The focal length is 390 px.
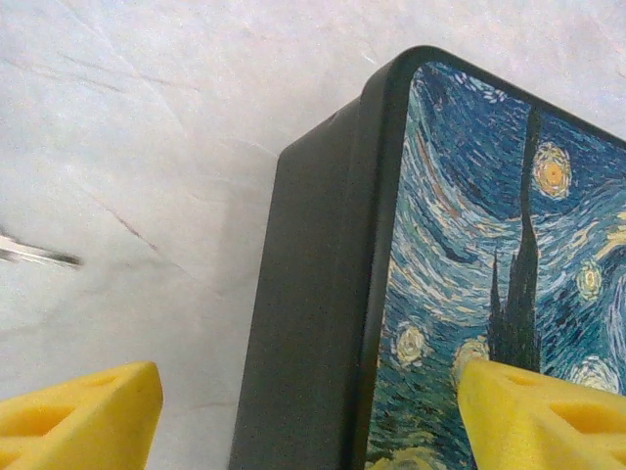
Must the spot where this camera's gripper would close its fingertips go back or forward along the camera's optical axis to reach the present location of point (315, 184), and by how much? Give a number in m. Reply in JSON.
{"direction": "forward", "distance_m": 0.027}

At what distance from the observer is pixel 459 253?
0.306 ft

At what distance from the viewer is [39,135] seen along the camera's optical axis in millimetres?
131

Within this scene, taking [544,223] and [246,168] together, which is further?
[246,168]

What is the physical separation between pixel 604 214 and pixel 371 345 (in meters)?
0.10

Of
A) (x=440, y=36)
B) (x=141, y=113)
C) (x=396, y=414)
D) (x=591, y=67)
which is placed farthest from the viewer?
(x=591, y=67)

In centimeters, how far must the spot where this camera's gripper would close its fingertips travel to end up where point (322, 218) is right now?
4.4

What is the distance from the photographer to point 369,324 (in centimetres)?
8.2

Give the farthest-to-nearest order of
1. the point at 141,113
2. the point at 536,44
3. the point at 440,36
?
1. the point at 536,44
2. the point at 440,36
3. the point at 141,113

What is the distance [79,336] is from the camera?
133mm

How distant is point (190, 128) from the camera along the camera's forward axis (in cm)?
15.3

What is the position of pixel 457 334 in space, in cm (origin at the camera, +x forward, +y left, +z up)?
(9.2, -3.6, -2.3)

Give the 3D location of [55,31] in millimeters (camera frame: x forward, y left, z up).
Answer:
(135, 90, 73)

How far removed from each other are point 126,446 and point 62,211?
9.0 cm

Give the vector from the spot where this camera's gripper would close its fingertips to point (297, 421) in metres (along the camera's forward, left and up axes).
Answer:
(0.006, 0.003, -0.013)

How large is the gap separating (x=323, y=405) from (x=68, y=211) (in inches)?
4.32

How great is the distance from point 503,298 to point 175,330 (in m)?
0.11

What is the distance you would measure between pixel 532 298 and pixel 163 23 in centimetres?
16.2

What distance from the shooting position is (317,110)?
17.7cm

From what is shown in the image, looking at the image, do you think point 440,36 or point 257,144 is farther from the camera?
point 440,36

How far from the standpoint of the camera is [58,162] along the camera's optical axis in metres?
0.13

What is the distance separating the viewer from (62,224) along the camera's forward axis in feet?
0.44

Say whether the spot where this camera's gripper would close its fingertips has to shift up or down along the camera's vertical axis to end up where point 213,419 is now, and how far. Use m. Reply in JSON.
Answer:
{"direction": "down", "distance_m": 0.037}

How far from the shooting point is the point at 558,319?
109mm

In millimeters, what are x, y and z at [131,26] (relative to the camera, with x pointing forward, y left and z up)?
(145, 67, 80)

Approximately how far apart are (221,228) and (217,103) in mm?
52

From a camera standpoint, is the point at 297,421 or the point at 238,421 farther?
the point at 238,421
